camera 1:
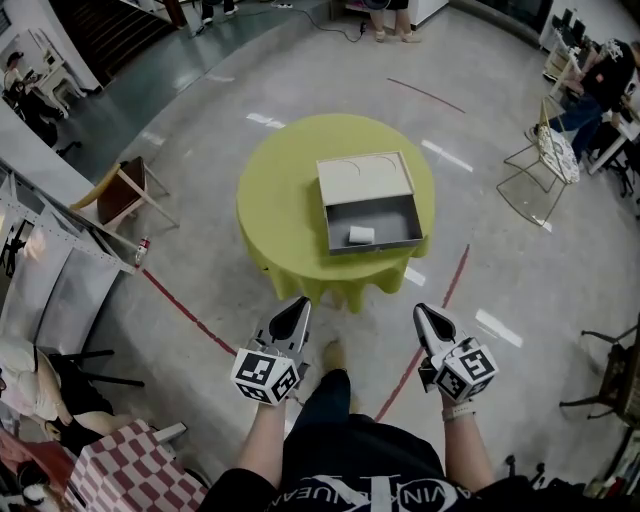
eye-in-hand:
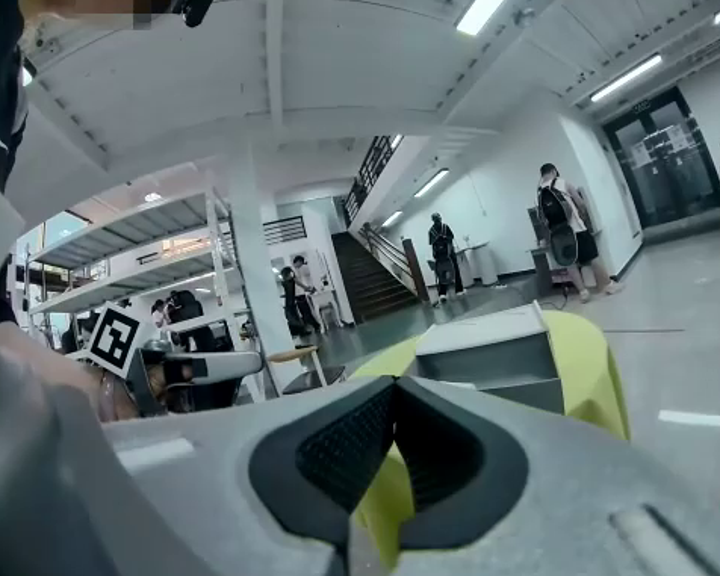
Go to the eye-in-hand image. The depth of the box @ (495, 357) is 0.35 m.
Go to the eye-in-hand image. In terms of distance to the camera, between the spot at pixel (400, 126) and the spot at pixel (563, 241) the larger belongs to the spot at pixel (400, 126).
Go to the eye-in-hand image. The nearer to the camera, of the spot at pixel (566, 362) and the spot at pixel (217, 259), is the spot at pixel (566, 362).
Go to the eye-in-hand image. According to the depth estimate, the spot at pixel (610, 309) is 1.45 m from the camera.
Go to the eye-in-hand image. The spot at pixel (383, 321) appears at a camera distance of 3.71 m.
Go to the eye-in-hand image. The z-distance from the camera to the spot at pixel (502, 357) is 0.35 m.
